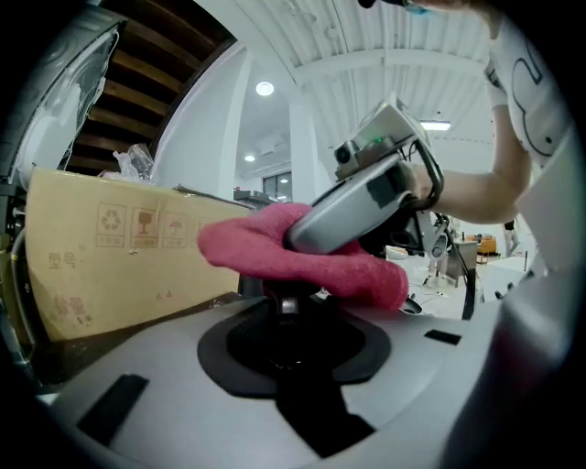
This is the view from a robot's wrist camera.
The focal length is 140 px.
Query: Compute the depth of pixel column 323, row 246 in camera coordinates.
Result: 7.9 cm.
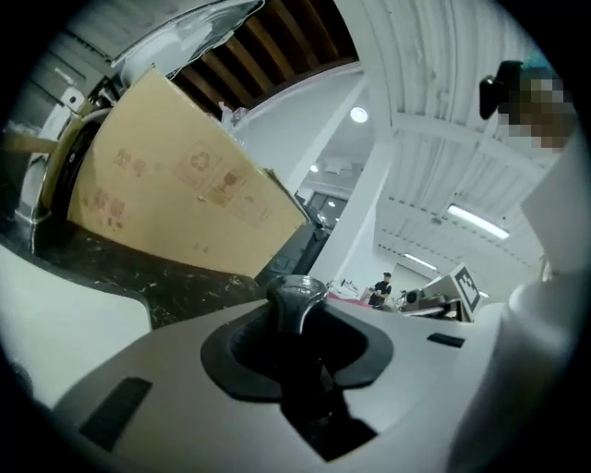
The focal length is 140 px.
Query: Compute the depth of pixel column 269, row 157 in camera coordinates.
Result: 83.0 cm.
